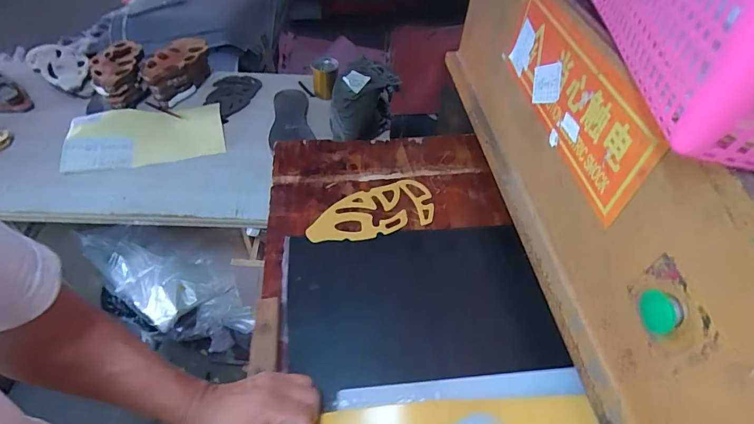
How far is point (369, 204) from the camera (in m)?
0.721
